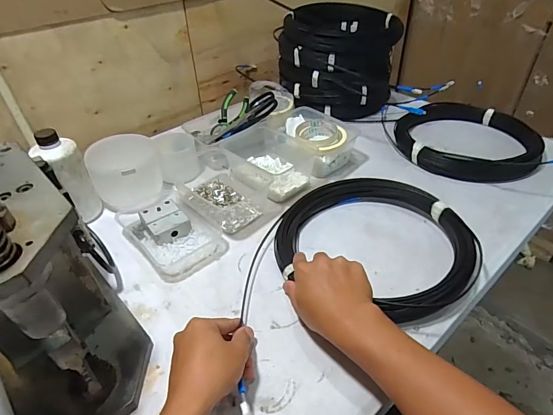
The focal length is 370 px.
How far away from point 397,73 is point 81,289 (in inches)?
61.41

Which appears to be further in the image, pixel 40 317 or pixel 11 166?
pixel 11 166

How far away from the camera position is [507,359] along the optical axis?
1165mm

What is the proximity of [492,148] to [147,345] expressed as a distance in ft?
2.512

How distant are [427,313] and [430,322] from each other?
0.037 feet

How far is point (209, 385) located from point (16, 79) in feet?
2.474

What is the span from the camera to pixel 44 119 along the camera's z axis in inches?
31.97

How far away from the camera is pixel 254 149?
0.783 m

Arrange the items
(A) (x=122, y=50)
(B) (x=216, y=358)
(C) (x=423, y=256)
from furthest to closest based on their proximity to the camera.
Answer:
1. (A) (x=122, y=50)
2. (C) (x=423, y=256)
3. (B) (x=216, y=358)

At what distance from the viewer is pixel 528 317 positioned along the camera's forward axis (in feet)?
4.208

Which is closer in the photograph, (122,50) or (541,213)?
(541,213)

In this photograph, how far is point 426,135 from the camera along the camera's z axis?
0.836 metres

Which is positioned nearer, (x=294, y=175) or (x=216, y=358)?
(x=216, y=358)

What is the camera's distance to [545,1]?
113.7 cm

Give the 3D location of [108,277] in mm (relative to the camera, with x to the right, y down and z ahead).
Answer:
(-255, 107, 548)

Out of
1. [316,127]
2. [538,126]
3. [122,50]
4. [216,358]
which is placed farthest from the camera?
[538,126]

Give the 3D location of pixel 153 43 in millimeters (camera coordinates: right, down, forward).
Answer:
(-302, -402, 912)

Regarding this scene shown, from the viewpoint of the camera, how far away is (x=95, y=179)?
64.4 centimetres

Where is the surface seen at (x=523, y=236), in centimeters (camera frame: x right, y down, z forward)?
(38.5, 4.6, 57.3)

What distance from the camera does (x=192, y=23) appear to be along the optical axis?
3.136ft

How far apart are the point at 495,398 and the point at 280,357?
226mm

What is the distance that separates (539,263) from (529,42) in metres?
0.838

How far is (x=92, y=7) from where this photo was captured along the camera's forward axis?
0.794m
